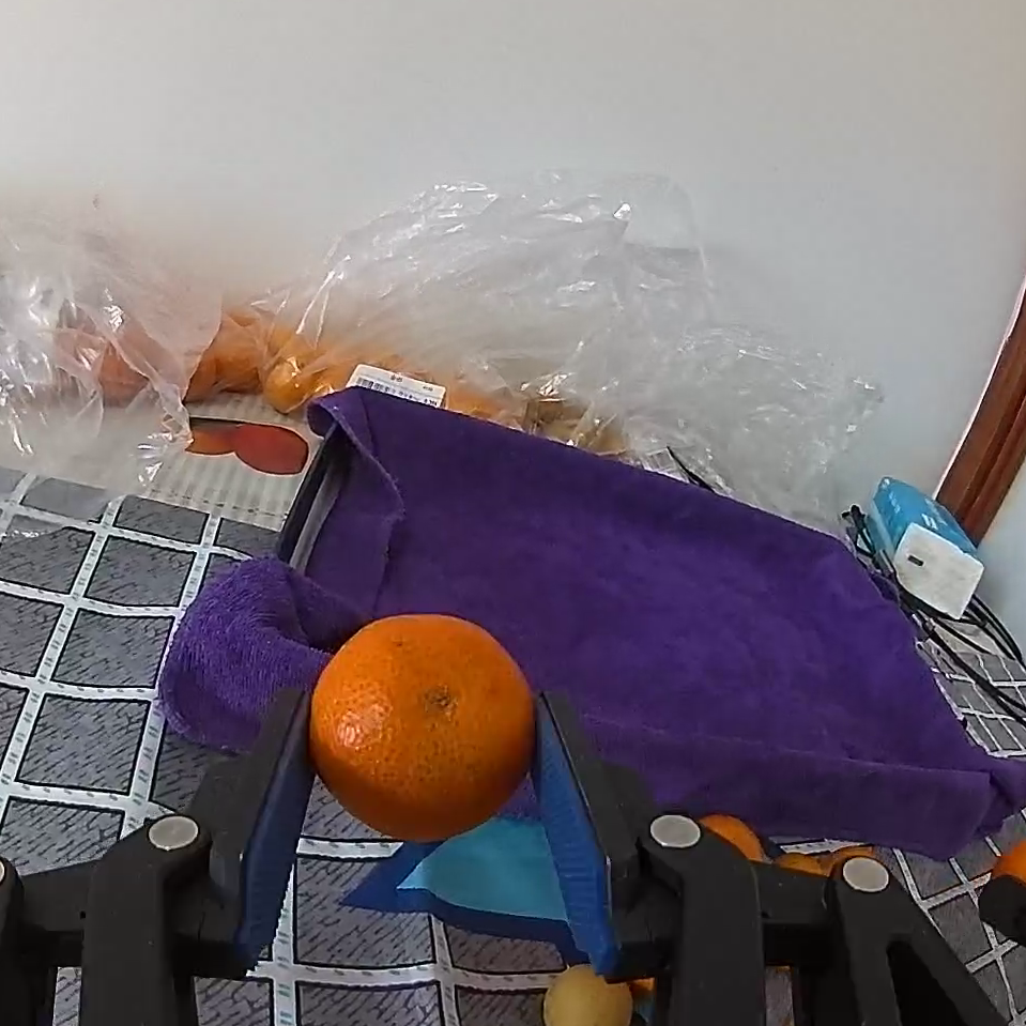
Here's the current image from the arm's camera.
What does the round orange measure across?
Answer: about 0.036 m
